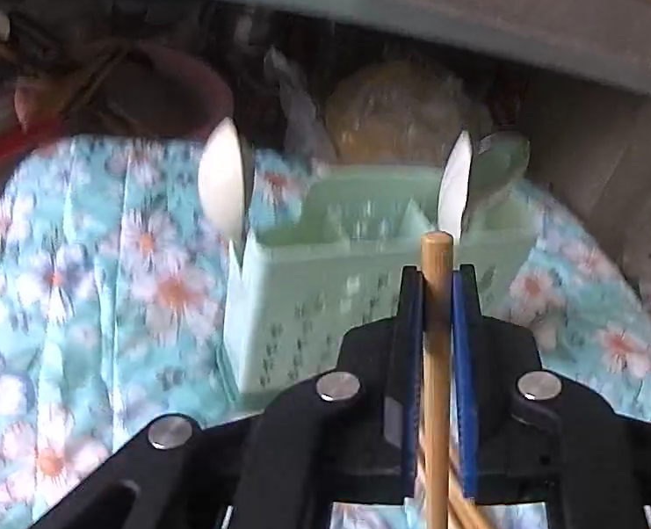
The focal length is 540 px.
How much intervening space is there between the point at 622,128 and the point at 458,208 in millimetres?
436

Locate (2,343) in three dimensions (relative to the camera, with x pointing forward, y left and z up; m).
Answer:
(0.315, 0.219, -0.063)

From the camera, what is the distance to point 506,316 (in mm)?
443

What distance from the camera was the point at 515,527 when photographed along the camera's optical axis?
1.014 ft

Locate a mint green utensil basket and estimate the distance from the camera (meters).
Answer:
[339, 286], 0.285 meters

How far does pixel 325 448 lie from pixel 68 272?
341 millimetres

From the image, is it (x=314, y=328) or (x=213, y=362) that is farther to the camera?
(x=213, y=362)

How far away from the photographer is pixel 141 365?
1.105 ft

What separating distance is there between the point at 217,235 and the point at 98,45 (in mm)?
422

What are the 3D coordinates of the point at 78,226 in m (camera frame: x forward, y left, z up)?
(0.394, 0.195, 0.021)

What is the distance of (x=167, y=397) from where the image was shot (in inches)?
12.80

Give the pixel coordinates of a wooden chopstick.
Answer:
[436, 436]

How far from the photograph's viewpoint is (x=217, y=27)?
79.6 centimetres

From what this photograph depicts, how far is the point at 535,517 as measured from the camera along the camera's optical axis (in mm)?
316

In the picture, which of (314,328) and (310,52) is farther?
(310,52)

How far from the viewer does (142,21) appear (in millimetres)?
709

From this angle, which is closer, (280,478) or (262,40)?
(280,478)

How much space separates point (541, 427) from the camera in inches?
3.09

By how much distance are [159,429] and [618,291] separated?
0.530 m
